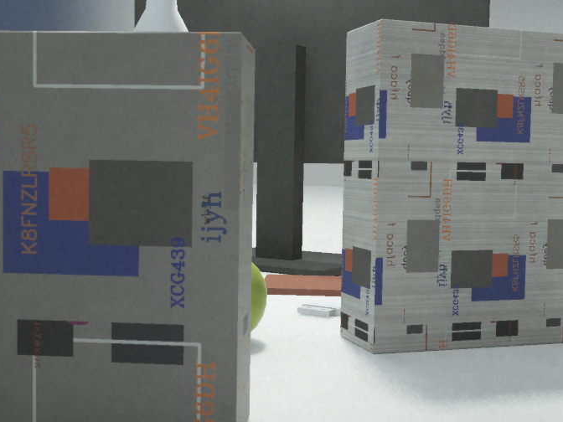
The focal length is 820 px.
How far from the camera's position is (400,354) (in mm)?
572

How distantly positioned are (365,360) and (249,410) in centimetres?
14.9

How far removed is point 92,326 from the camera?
37.6 cm

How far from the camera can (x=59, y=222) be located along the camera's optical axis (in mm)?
375

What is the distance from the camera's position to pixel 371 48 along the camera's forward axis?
572 millimetres

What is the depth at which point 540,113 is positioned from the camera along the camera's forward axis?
600 millimetres

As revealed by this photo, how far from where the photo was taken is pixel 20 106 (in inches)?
14.69

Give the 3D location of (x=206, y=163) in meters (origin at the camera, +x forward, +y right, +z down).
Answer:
(0.368, -0.033, -0.021)

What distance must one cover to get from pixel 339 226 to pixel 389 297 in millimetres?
1212

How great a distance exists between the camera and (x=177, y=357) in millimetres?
373

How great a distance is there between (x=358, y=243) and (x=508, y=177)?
118mm

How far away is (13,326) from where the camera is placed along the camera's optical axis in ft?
1.243

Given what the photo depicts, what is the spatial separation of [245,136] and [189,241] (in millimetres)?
56

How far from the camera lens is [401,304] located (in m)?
0.574

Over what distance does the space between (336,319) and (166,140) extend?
366mm

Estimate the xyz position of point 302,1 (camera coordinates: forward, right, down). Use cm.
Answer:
(104.8, 2.6, -26.7)

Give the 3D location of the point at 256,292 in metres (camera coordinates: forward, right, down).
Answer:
(0.582, -0.017, 0.058)

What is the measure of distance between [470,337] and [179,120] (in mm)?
317
